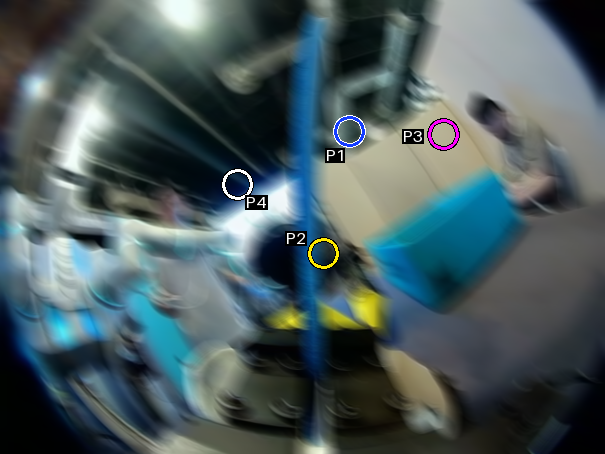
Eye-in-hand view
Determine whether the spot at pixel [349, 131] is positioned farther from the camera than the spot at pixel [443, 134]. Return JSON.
{"value": true}

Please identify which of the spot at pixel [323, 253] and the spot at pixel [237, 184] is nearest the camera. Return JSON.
{"value": "spot at pixel [323, 253]"}

